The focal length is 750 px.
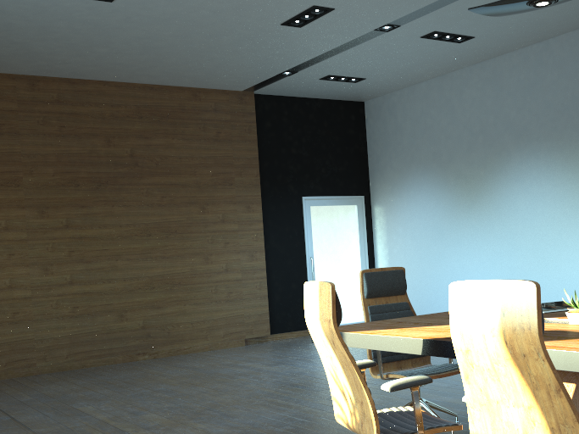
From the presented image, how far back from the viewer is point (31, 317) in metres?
9.32

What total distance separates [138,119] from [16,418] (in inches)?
191

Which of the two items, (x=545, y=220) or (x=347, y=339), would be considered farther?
(x=545, y=220)

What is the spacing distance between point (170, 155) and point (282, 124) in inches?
78.2

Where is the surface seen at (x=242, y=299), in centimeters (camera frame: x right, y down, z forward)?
(-68, 120, 1087)

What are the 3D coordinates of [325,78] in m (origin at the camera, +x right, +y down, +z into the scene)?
(0.50, -1.93, 10.63)

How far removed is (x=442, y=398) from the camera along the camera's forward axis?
19.8 ft

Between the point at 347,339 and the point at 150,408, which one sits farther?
the point at 150,408

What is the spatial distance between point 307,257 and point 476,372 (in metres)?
9.01

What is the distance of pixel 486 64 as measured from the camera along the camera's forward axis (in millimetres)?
10189

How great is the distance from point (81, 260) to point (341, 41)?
426 centimetres

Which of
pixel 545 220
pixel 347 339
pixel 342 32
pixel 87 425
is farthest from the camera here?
pixel 545 220

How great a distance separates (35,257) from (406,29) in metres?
5.24

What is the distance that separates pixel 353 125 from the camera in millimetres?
12320

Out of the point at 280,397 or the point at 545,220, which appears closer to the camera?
the point at 280,397

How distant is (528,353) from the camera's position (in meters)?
2.37

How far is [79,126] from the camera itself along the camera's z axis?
9845 millimetres

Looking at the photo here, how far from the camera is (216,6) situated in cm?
744

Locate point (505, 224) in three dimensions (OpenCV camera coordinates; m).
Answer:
(2.88, 0.10, 9.94)

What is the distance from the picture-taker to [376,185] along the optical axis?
12243 mm

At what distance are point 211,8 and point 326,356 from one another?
4.86m

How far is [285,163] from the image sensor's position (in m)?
11.6

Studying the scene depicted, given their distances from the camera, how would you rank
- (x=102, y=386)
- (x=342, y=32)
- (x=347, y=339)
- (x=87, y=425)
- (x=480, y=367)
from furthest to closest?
(x=342, y=32), (x=102, y=386), (x=87, y=425), (x=347, y=339), (x=480, y=367)
